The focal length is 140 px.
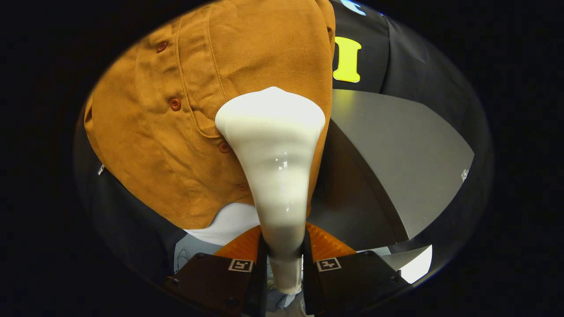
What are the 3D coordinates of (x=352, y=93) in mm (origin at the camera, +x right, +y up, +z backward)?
(137, 168, -240)

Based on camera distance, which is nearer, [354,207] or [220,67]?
[220,67]

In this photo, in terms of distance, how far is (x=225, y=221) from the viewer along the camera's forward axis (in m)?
0.259

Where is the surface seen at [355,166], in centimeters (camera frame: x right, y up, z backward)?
(6.7, -0.2, -12.6)

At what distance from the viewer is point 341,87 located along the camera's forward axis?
0.576m

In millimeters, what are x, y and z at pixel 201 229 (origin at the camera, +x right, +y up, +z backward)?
(-195, -172, -262)

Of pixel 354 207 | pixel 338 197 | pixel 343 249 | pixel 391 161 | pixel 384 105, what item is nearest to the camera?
pixel 343 249

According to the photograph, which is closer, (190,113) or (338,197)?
(190,113)

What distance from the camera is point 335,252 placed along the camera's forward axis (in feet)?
0.260

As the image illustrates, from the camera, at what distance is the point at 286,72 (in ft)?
0.361

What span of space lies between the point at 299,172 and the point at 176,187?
0.189m

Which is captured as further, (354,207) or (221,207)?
(221,207)

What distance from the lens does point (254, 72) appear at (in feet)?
0.354

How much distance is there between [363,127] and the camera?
14.6cm

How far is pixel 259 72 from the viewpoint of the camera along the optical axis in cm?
10.8

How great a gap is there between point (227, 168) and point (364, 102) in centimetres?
25.5

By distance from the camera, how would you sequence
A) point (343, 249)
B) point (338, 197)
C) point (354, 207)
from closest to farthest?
point (343, 249) < point (354, 207) < point (338, 197)

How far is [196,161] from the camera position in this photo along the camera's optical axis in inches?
6.04

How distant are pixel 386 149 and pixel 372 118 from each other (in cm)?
7.9

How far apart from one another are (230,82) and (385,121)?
20.3cm

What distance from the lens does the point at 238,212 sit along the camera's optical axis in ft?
0.817

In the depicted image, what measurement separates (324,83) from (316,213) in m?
0.270

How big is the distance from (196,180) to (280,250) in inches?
6.01
